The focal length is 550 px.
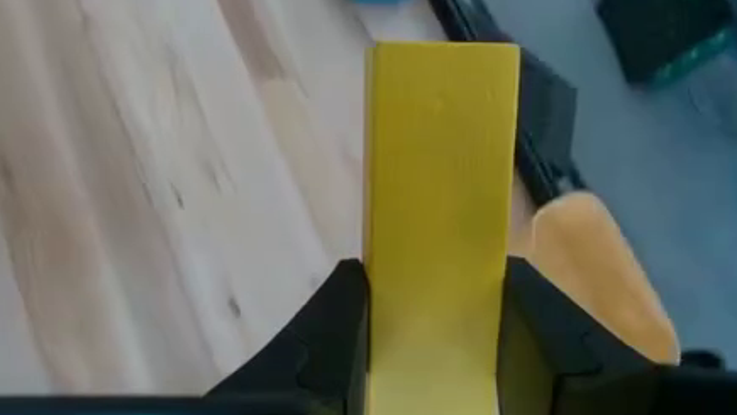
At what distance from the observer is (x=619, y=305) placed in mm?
462

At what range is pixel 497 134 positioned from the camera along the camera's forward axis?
9.2 centimetres

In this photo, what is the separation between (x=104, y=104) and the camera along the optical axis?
0.327m

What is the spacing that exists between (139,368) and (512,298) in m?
0.249

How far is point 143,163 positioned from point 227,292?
0.093 m

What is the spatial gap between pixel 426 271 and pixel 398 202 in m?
0.013

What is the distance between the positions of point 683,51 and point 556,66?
0.693 metres

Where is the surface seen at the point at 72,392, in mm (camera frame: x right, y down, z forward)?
(-143, 89, 262)

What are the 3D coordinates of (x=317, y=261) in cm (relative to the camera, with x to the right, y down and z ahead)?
(-3.4, 3.6, 36.5)

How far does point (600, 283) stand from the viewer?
467 millimetres

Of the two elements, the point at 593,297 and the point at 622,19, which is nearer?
the point at 593,297

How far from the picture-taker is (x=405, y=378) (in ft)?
0.334

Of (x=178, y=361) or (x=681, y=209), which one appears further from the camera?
(x=681, y=209)

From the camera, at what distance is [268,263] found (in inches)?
13.59

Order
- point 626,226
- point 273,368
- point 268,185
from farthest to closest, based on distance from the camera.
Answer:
point 626,226 > point 268,185 > point 273,368

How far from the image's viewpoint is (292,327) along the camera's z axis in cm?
7.6

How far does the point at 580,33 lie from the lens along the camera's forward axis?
267.8 centimetres

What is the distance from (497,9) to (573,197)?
213.8cm

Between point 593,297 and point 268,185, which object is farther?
point 593,297

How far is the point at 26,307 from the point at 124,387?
2.44 inches

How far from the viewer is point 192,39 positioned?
37.9cm

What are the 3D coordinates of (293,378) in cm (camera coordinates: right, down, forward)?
(-0.8, 1.9, 6.2)

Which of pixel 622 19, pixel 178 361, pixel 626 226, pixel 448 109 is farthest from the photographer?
pixel 622 19
